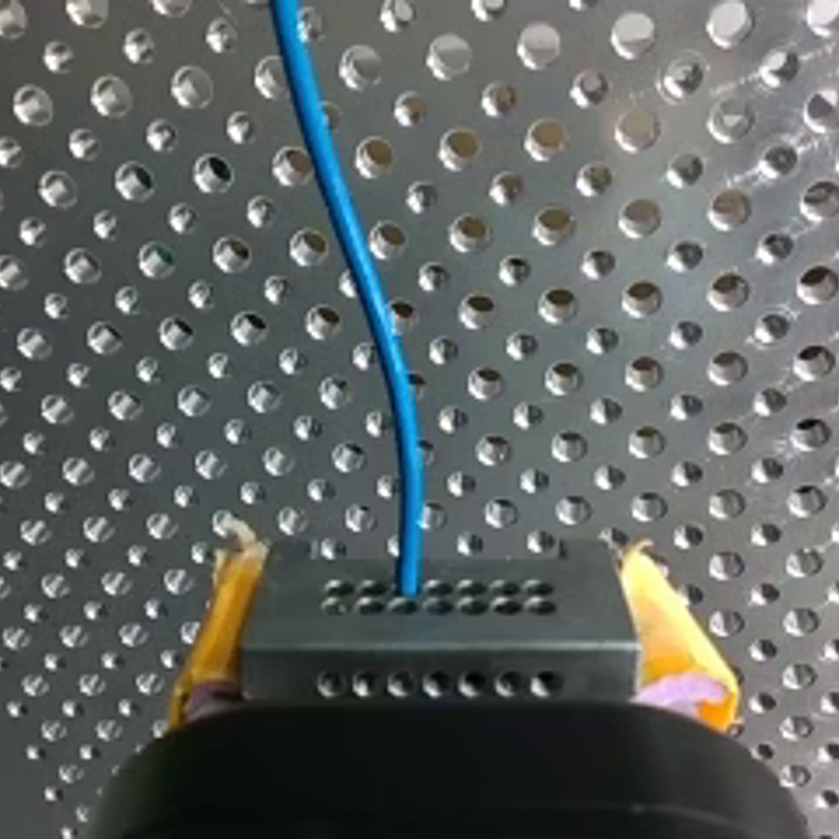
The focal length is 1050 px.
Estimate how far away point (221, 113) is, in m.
0.246
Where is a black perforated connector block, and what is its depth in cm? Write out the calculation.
Pixel: (512, 634)
Endpoints: (249, 622), (630, 622)
Size in the image = 630 - 249 = 381 px
Real size ≈ 3.7 cm
Depth = focal length * real size / size in the image = 1050 * 3.7 / 381 = 10.2 cm
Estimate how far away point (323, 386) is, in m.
0.280
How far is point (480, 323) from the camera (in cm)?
26.7
